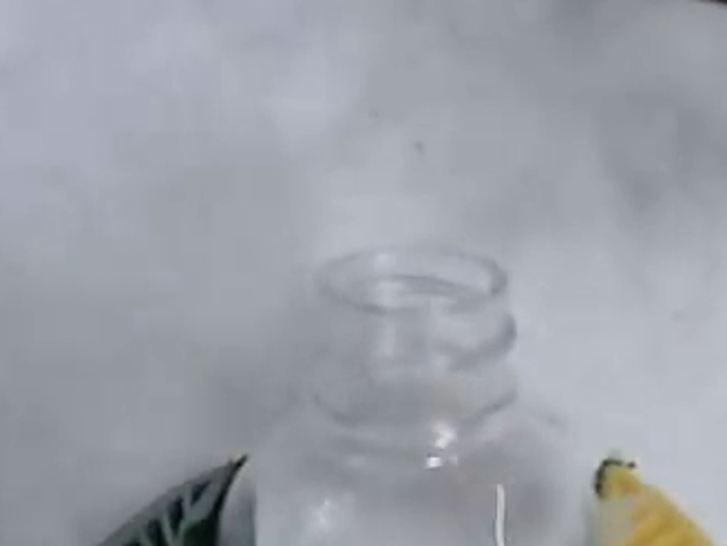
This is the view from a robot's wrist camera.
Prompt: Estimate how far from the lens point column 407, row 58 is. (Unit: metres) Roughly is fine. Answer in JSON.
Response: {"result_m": 0.13}

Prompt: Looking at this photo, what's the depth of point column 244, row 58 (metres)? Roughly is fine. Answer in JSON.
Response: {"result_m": 0.13}

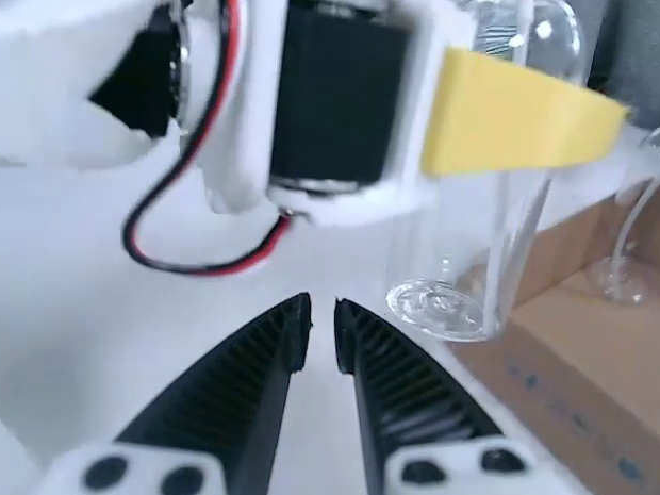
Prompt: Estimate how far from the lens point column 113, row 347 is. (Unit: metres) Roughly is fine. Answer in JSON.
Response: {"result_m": 0.27}

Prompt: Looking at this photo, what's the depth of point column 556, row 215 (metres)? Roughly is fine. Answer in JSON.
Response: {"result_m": 0.36}

